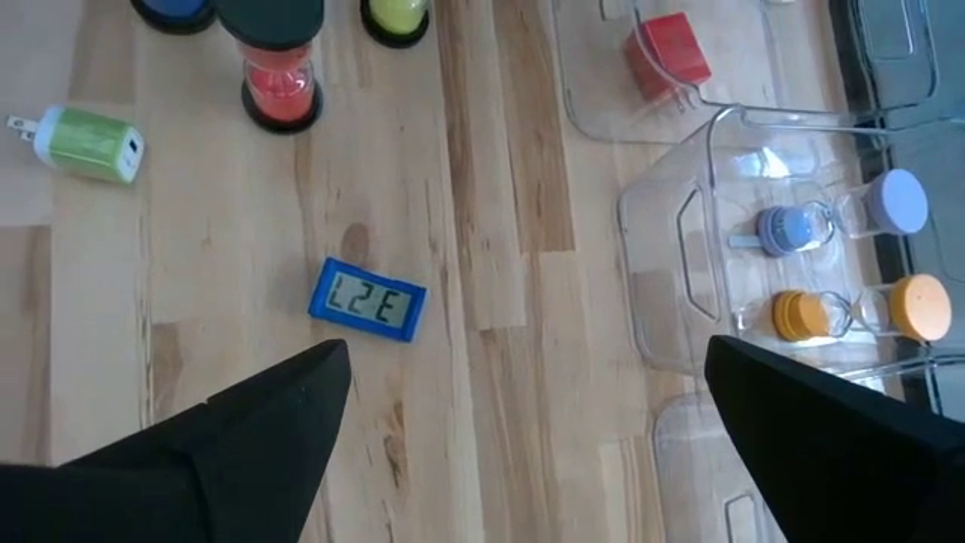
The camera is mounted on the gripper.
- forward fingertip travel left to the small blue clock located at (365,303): 7 in
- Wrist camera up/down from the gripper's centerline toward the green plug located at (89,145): Up
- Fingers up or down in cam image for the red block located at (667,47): Up
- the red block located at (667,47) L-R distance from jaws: Right 5 in
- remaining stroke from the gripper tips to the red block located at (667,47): 12 in
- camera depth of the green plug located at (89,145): 10 in
